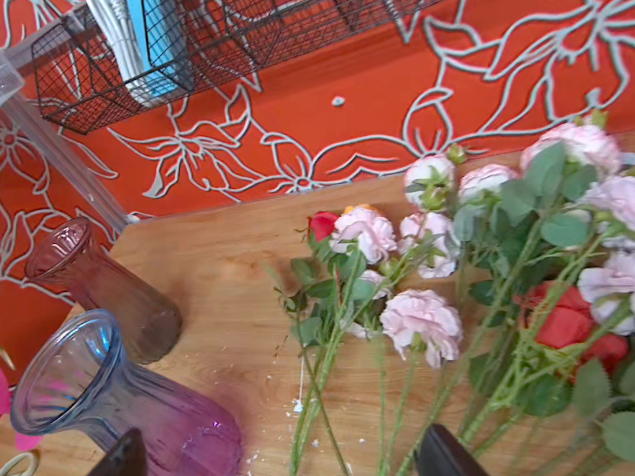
**To guide a person at the camera from the pink bloom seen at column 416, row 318 to the vase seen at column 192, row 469, do I say go right or left?**
Left.

**A horizontal scan of the image sees the vase before the pink bloom. At which edge, left or right, does the scan finish?**
Right.

**With y measured downward from the top of the image, whose center has the higher y number, the vase or the pink bloom?**
The vase.

